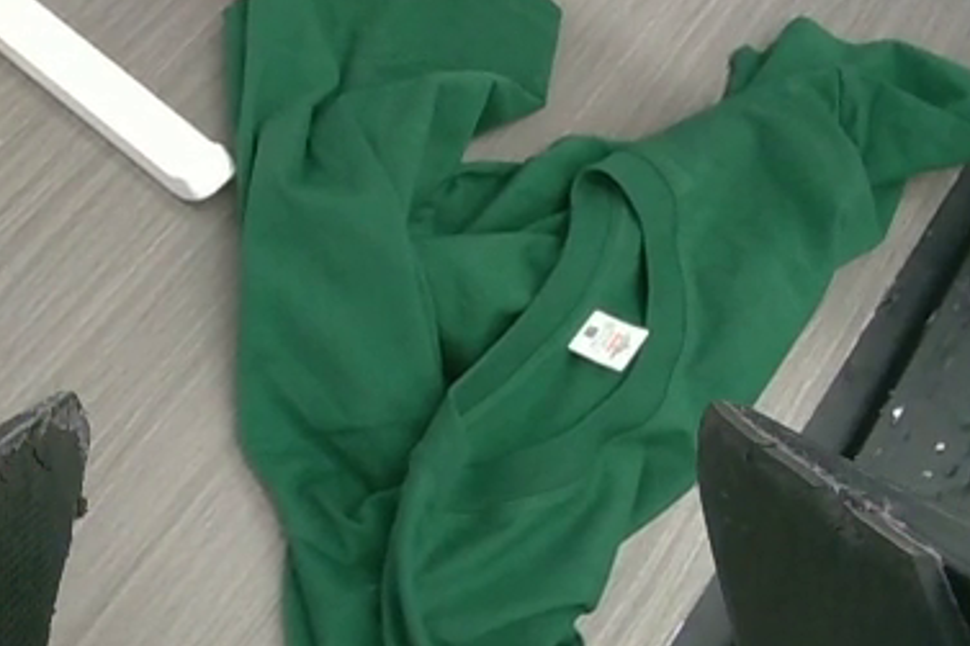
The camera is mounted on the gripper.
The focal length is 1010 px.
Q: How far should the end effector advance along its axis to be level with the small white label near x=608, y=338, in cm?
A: Approx. 22.0 cm
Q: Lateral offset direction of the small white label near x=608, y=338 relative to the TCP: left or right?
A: Right
